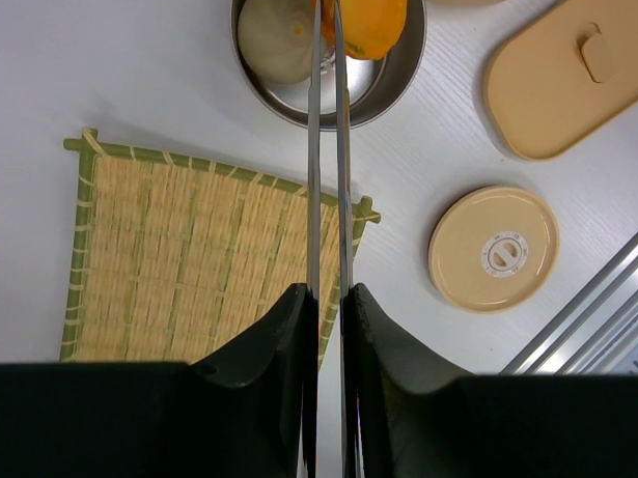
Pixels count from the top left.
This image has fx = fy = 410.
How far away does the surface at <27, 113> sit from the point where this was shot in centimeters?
28.2
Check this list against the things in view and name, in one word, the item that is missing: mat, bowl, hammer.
Hammer
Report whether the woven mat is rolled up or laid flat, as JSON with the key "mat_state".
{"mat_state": "laid flat"}
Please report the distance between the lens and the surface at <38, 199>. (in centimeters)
30.0
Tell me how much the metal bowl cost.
I can't tell what the bowl cost from a photo.
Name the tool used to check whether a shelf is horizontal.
A spirit level
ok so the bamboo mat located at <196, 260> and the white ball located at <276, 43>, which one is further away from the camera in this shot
bamboo mat
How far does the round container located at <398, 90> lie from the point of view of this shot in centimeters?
25.3
